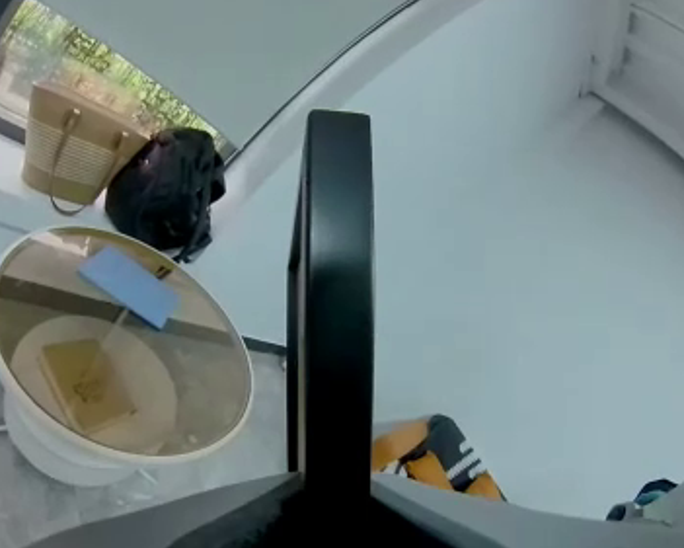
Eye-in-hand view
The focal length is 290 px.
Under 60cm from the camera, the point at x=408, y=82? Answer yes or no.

no

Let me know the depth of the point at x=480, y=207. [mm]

1787mm

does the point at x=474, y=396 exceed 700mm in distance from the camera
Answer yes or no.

yes

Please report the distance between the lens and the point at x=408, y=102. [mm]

1105mm

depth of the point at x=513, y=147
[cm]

172cm

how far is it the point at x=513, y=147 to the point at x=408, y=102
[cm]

103cm

